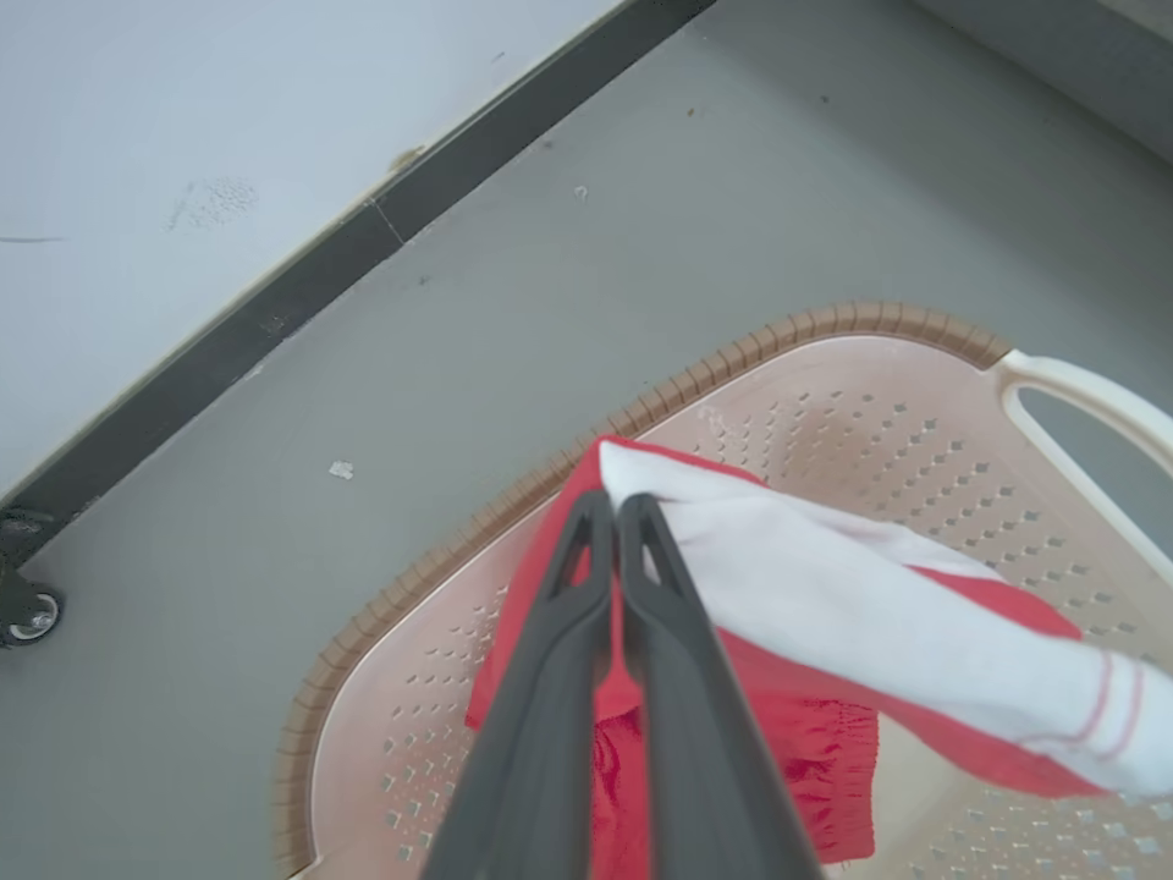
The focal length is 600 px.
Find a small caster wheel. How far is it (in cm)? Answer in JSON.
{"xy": [27, 633], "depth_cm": 32.6}
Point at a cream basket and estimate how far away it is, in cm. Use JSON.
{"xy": [858, 401], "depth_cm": 20.6}
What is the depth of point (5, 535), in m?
0.33
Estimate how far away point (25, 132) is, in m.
0.23
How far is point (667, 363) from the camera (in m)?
0.35
